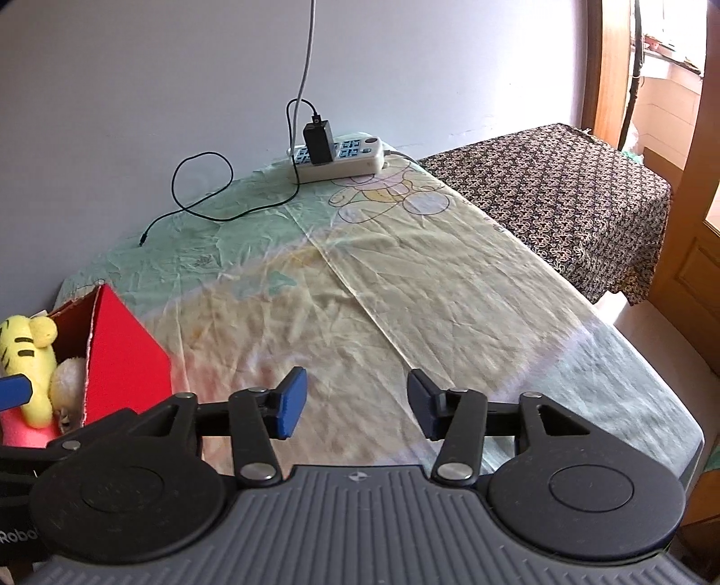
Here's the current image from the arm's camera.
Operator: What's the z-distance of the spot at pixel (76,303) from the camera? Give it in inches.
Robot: about 9.6 in
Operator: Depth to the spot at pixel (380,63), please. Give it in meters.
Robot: about 0.595 m
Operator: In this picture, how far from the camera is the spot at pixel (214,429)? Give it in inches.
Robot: about 3.3 in
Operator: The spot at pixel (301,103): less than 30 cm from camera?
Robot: no
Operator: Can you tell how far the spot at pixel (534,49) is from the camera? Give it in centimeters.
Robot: about 69.1 cm
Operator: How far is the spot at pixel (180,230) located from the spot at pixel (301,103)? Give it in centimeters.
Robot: about 34.2 cm
